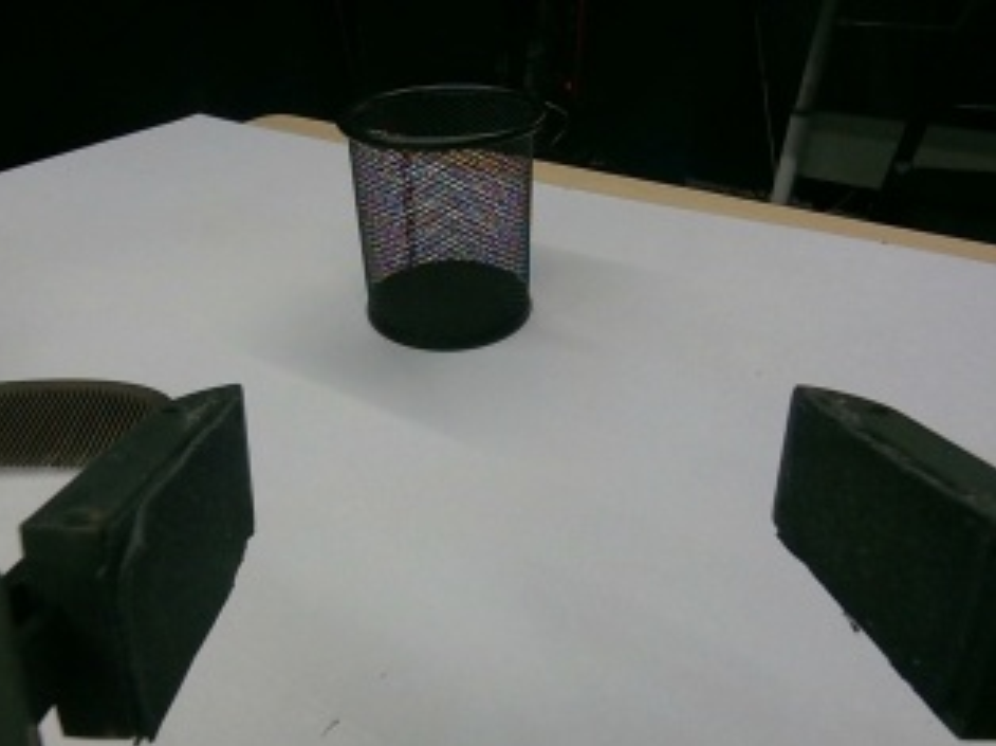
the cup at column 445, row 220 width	7 centimeters
